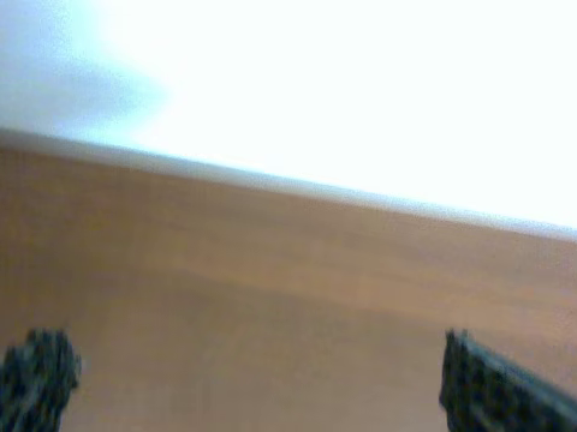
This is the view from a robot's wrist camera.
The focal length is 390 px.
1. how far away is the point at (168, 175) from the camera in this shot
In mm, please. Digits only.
499
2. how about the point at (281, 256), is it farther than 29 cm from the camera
Yep
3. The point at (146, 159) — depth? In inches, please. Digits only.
19.9
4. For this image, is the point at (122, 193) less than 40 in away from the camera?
Yep
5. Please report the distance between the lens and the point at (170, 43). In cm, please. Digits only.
33.2
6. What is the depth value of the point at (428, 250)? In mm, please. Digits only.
482
